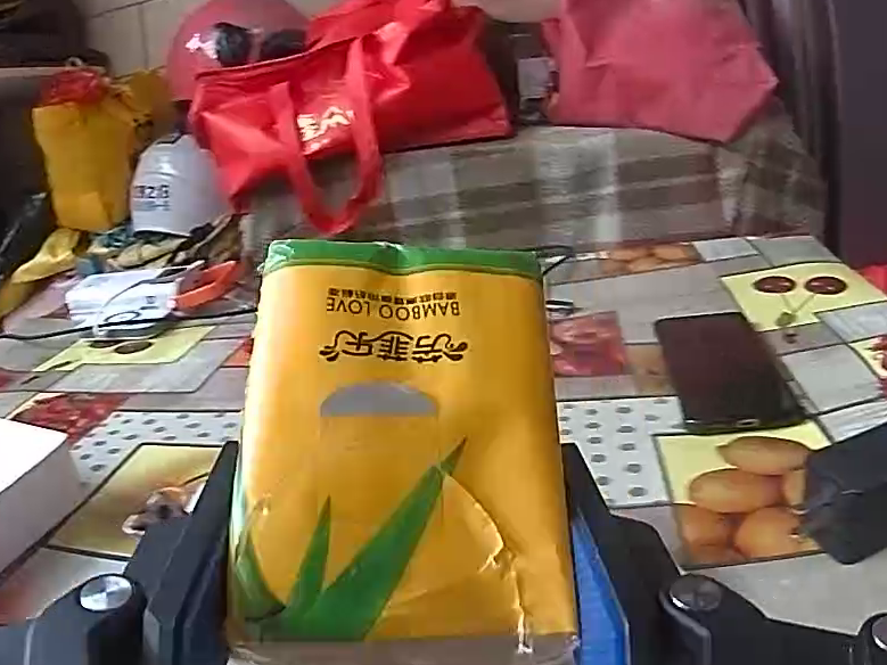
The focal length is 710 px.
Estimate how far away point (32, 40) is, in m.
1.068
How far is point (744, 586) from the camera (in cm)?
23.6
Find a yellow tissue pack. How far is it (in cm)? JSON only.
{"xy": [399, 510], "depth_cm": 9.3}
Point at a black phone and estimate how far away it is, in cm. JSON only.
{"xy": [722, 367], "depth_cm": 42.1}
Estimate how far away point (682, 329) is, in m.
0.487
